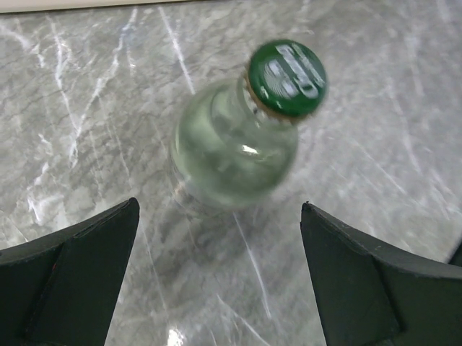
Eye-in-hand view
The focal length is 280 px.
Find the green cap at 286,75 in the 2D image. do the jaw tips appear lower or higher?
In the 2D image, the jaw tips appear lower than the green cap at 286,75.

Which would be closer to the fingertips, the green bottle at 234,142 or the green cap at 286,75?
Pretty sure it's the green bottle.

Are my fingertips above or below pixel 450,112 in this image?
In the image, the fingertips are below pixel 450,112.

